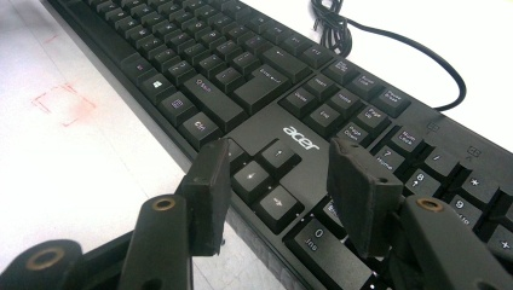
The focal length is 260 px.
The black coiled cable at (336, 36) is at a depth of 21.8 centimeters.
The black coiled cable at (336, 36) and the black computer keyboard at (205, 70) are 11.6 centimeters apart.
